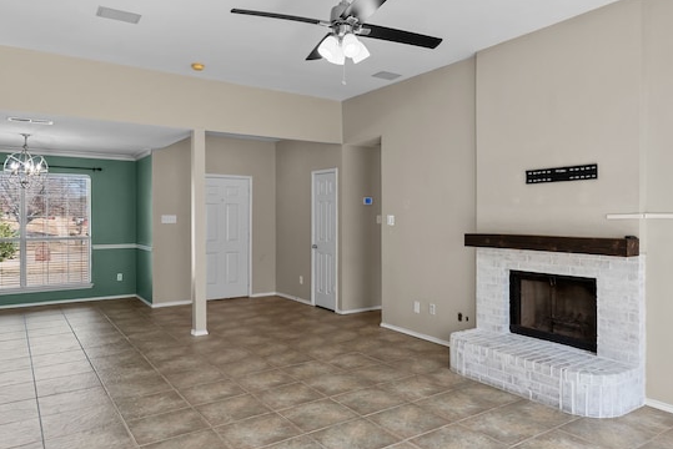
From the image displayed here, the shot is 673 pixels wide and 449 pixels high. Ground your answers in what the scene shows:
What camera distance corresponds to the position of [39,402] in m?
3.76

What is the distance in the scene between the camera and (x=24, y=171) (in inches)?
275

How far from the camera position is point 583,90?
3.79m

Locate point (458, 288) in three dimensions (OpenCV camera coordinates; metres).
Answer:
(1.25, 0.66, 5.04)

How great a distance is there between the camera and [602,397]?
10.7 ft

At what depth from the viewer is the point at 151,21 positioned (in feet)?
13.4

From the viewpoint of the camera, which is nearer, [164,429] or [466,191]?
[164,429]

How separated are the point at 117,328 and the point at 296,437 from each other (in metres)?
3.84

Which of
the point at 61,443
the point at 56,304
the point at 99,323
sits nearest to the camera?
the point at 61,443

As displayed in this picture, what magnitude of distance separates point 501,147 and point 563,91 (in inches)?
28.5

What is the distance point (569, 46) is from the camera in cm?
389

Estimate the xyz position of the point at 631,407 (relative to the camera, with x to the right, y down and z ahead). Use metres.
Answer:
(2.05, 1.28, 3.37)

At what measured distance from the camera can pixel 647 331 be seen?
347 cm

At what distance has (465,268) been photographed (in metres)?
4.97

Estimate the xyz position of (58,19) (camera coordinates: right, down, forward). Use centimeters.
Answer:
(-219, -162, 406)

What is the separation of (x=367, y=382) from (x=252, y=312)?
10.8 feet

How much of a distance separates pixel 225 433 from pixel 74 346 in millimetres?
3004

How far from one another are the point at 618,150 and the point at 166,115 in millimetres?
4409

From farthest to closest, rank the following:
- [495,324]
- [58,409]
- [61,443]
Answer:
1. [495,324]
2. [58,409]
3. [61,443]

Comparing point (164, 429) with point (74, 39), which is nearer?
point (164, 429)

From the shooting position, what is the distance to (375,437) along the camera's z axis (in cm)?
304

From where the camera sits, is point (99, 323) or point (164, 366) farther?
point (99, 323)

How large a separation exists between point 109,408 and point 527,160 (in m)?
3.80
